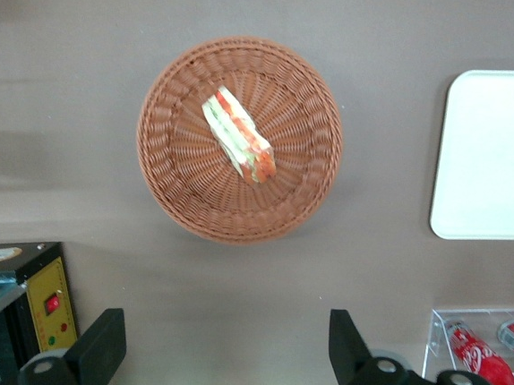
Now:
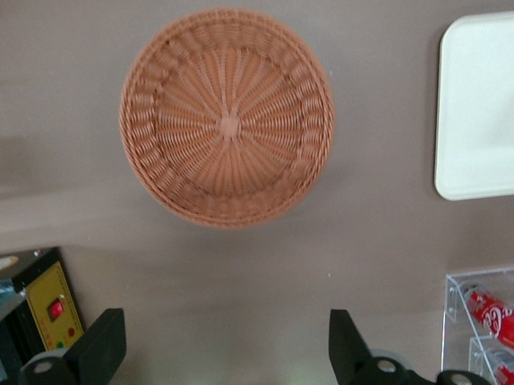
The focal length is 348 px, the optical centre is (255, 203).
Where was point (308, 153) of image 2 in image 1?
[313, 180]
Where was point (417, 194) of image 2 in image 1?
[413, 230]
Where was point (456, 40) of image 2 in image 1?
[463, 90]
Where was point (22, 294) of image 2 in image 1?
[23, 286]
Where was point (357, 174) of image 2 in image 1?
[358, 204]
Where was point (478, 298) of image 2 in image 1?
[461, 336]
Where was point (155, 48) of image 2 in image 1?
[180, 66]
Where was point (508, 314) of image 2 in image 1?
[487, 355]
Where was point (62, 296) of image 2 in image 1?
[59, 291]
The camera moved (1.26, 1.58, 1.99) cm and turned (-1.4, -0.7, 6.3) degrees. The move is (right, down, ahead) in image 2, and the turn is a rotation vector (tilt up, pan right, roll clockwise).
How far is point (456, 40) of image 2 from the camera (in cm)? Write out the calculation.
Same point in image 1: (463, 90)
Lens distortion: small
With the camera's turn undone = (463, 90) rotated by (1.4, 0.7, -6.3) degrees = (456, 57)
Disparity in y = 57 − 40 = 17 px
Pixels from centre = 57 − 203 = -146 px
Depth = (focal length × move down − pixels from centre × move ahead) / disparity = (348 × 1.58 − (-146) × 1.99) / 17 = (549.84 − (-290.54)) / 17 = 840.38 / 17 = 49.4 cm
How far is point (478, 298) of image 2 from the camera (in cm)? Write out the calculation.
Same point in image 1: (461, 336)
Lens distortion: small
With the camera's turn undone = (461, 336) rotated by (1.4, 0.7, -6.3) degrees = (478, 304)
Disparity in y = 304 − 298 = 6 px, too small to triangulate
Depth ≈ 56.9 cm
